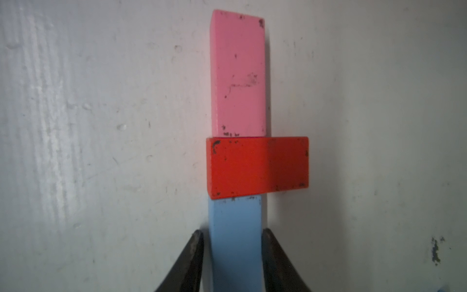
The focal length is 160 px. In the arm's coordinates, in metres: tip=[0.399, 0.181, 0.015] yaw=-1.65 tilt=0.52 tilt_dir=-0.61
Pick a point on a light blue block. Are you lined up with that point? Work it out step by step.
Light blue block: at (234, 215)
Where the gripper would land: (233, 237)
Gap right in the picture ≈ -0.001 m
Gap up in the picture ≈ 0.016 m
Picture right, in the arm's axes = (cos(yaw), sin(yaw)) = (cos(-1.65), sin(-1.65)) = (-0.079, -0.997)
Picture up, in the arm's axes = (-sin(yaw), cos(yaw)) = (0.997, -0.079)
Move = gap right × picture right + gap up × picture up = -0.001 × (-0.079, -0.997) + 0.016 × (0.997, -0.079) = (0.016, 0.000) m
New position = tip + move = (0.399, 0.181) + (0.016, 0.000) = (0.415, 0.181) m
Distance to move = √(0.016² + 0.000²) = 0.016 m
Lined up (within 0.02 m)? 0.016 < 0.02, so yes
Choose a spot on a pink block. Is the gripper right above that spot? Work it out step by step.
Pink block: at (237, 31)
Where the gripper would land: (233, 237)
Gap right in the picture ≈ -0.001 m
Gap up in the picture ≈ 0.105 m
Picture right, in the arm's axes = (cos(yaw), sin(yaw)) = (cos(-1.65), sin(-1.65)) = (-0.079, -0.997)
Picture up, in the arm's axes = (-sin(yaw), cos(yaw)) = (0.997, -0.079)
Move = gap right × picture right + gap up × picture up = -0.001 × (-0.079, -0.997) + 0.105 × (0.997, -0.079) = (0.105, -0.007) m
New position = tip + move = (0.399, 0.181) + (0.105, -0.007) = (0.504, 0.174) m
Distance to move = √(0.105² + (-0.007)²) = 0.105 m
Lined up (within 0.02 m)? 0.105 ≥ 0.02, so no
